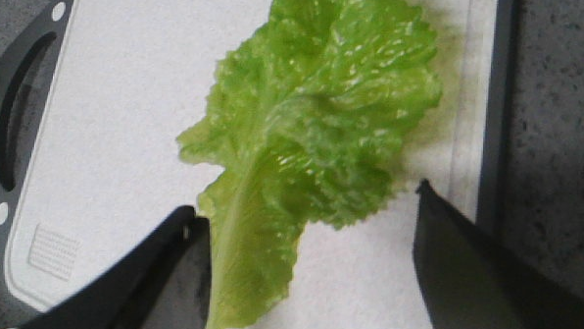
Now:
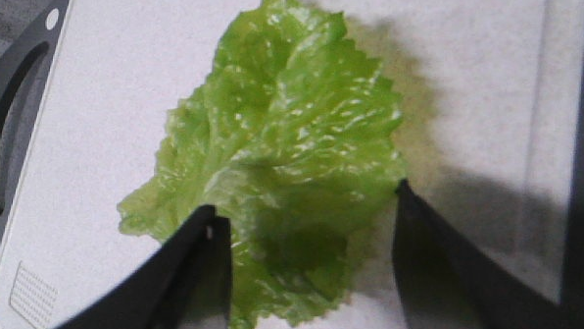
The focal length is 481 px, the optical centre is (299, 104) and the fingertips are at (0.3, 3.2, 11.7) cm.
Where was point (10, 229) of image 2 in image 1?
[24, 198]
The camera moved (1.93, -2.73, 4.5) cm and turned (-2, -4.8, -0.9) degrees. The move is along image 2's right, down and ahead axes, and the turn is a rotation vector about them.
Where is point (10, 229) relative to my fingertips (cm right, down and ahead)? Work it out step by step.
Match in image 1: (24, 198)
Lens distortion: small
With the camera's turn undone = (24, 198) rotated by (2, 4.8, 0.9) degrees = (75, 173)
Disparity in x = 75 - 10 = 65 px
Pixels from centre = 75 - 299 = -224 px
Depth = (focal length × move right - pixels from centre × move ahead) / disparity = (481 × 1.93 - (-224) × 4.5) / 65 = (928.33 - (-1008)) / 65 = 1936.33 / 65 = 29.8 cm
Right of the camera ≈ -17.7 cm
Down from the camera ≈ 7.6 cm
Offset = (right, down, depth) - fingertips = (-17.7, 7.6, 29.8) - (0.3, 3.2, 11.7) = (-18.0, 4.4, 18.1) cm
Would closing now pinch that exact spot? no
